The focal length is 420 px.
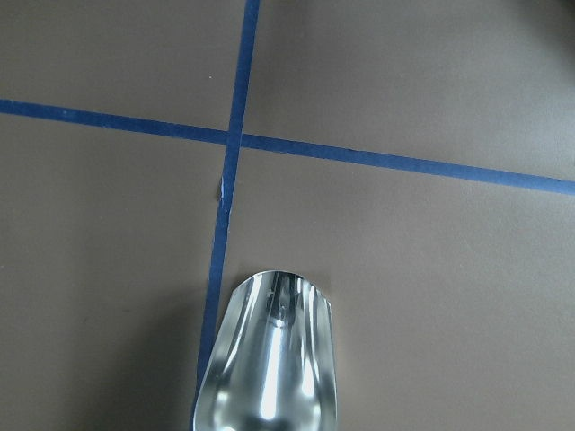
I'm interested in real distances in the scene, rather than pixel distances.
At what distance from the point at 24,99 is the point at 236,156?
158 mm

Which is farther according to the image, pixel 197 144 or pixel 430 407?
pixel 430 407

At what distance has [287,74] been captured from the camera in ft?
0.999

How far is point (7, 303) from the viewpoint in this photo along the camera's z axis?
31.1cm

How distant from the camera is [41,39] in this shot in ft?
0.975

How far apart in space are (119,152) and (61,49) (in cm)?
8.3

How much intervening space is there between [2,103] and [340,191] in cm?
25.5

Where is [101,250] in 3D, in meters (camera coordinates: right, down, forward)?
(-0.140, 0.027, 0.310)

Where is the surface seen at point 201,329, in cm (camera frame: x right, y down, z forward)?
(-6.6, 8.8, 31.7)

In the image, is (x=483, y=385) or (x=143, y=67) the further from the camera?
(x=483, y=385)

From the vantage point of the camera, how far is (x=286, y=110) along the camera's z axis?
306mm

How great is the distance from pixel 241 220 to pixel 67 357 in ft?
0.554

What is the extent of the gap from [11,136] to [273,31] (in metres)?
0.206

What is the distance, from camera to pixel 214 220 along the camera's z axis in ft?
1.020

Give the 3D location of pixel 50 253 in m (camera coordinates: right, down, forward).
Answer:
(-0.177, 0.029, 0.309)

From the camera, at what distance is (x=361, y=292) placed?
12.53 inches

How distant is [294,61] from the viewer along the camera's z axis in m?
0.304

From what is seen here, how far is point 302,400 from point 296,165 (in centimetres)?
17.1

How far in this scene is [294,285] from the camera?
0.308 m

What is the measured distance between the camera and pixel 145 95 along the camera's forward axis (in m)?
0.303

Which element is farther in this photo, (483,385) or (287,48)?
(483,385)
